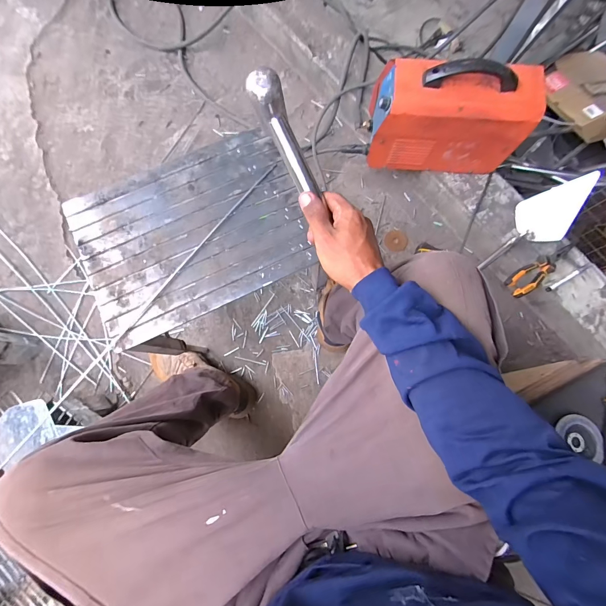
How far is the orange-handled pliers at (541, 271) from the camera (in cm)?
77.5
